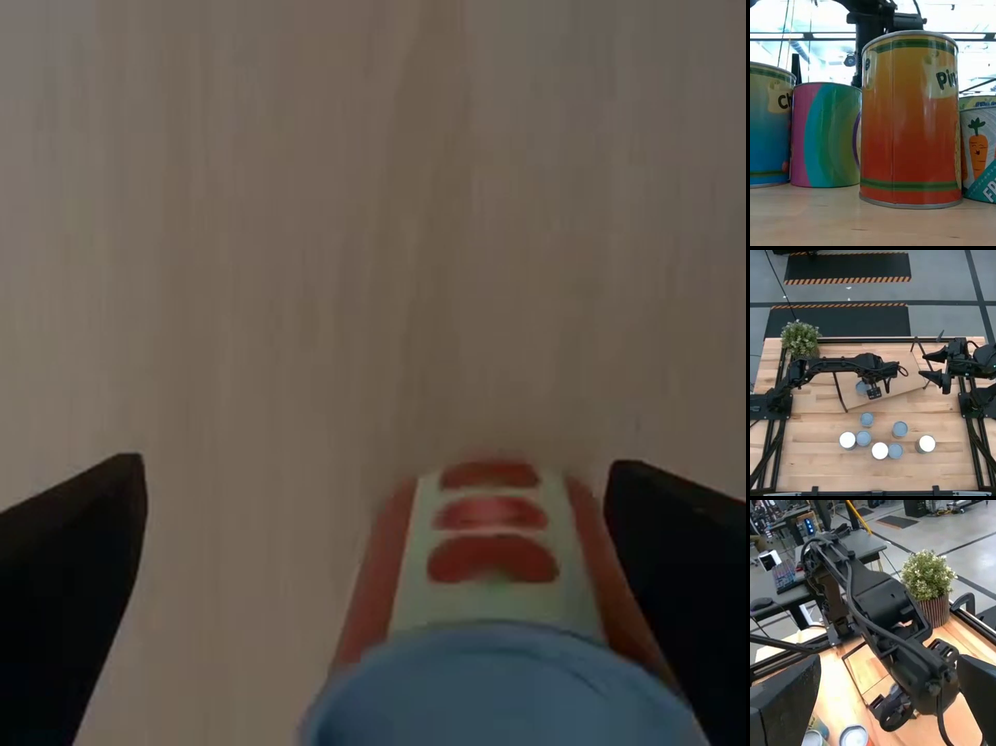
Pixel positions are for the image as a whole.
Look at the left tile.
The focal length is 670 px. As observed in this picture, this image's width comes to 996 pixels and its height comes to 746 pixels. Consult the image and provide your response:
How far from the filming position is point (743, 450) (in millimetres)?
138

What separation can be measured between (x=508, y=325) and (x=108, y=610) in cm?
9.0

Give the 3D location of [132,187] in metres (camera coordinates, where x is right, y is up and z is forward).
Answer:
(-0.052, 0.040, 0.143)

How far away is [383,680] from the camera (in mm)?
95

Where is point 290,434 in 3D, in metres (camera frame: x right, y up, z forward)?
(-0.019, -0.014, 0.150)

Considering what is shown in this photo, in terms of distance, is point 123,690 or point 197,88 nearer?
point 197,88

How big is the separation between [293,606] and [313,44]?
12.6 cm

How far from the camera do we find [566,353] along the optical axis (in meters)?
0.14

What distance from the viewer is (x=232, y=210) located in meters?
0.14

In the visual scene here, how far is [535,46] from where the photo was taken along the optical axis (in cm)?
12.3

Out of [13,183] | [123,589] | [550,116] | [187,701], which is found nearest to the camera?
[123,589]

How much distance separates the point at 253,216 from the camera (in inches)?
5.48

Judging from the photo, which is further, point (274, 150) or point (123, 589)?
point (274, 150)

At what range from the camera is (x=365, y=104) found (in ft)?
0.43

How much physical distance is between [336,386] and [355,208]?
3.8cm

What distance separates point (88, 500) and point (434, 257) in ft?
0.27

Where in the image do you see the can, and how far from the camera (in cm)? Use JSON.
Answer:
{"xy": [494, 601], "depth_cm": 9.7}

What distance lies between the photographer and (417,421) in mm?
145
